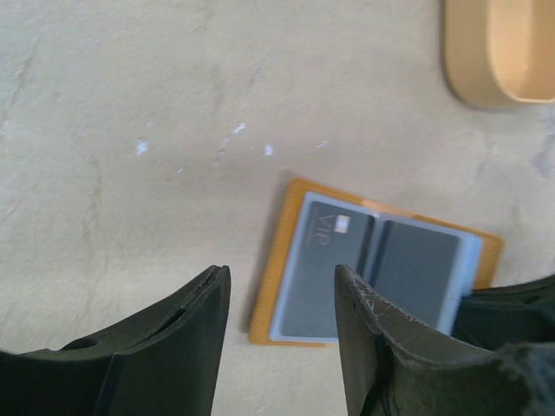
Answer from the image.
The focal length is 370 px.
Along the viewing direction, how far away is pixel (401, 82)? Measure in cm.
25.9 cm
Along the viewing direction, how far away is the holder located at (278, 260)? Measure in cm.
22.8 cm
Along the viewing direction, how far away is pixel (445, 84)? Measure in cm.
27.4 cm
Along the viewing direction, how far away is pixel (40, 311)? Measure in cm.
18.9 cm
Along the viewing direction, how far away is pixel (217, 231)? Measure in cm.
21.9 cm
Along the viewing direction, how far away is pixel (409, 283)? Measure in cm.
22.9 cm
